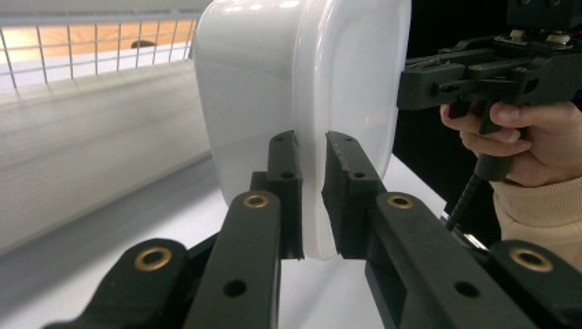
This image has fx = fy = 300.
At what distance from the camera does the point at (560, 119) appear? Roughly 7.6 in.
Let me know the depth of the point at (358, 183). Roughly 3.1 in.
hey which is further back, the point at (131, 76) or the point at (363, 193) The point at (131, 76).
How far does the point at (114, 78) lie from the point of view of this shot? Roughly 14.3 in.
